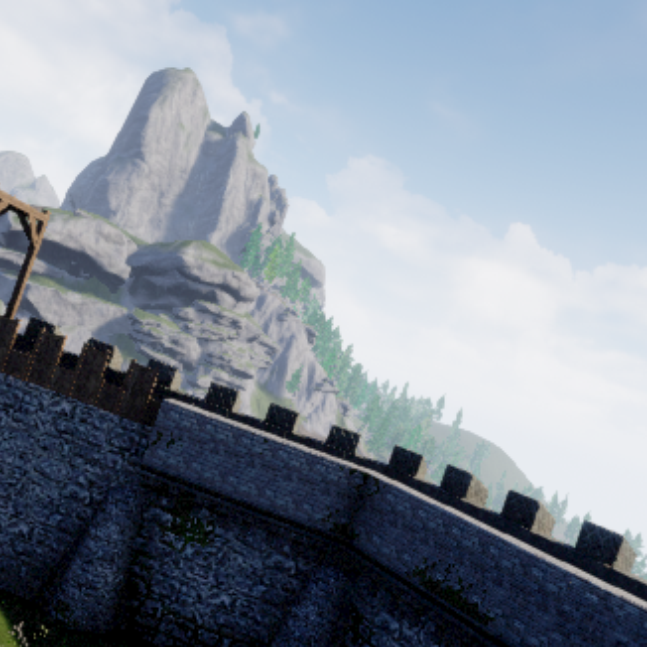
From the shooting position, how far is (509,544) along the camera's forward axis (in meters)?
17.8

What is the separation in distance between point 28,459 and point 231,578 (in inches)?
362

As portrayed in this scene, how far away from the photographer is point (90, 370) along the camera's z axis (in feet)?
80.3

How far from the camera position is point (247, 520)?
75.2 feet

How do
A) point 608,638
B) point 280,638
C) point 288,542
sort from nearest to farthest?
point 608,638 → point 280,638 → point 288,542

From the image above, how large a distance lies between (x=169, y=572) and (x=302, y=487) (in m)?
6.17

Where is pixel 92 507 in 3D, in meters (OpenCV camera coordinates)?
(-8.94, 7.18, 23.88)

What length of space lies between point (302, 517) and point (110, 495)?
7398mm

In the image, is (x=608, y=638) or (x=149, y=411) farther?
(x=149, y=411)

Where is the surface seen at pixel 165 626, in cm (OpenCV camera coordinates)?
(-598, 1153, 2308)

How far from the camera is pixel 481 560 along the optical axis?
18230mm

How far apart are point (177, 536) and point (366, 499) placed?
7393 mm

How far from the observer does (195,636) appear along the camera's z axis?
22.9 m

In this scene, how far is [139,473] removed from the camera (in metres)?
23.4

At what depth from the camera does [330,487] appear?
74.4 feet

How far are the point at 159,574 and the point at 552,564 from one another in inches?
566

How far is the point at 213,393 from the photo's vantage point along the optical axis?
27.9m

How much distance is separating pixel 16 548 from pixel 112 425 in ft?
20.1

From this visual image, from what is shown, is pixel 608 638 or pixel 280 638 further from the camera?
pixel 280 638

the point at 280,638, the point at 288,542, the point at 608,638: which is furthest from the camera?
the point at 288,542

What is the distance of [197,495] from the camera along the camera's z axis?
2314 centimetres

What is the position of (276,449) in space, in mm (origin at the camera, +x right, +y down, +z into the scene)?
(-1727, 4731, 23038)
